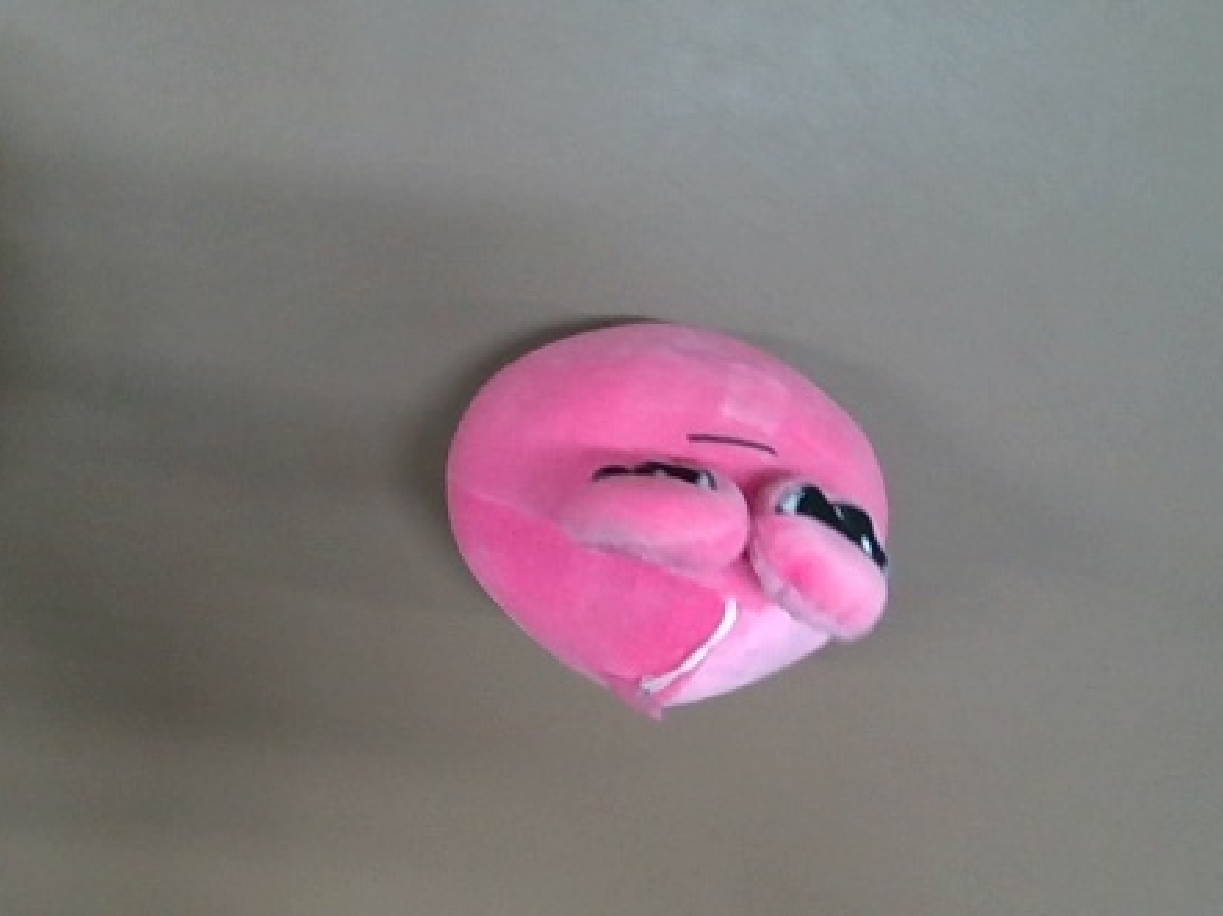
### I'm curious how wide the plush is. Measure in mm. Tell me briefly.
Just about 171 millimetres.

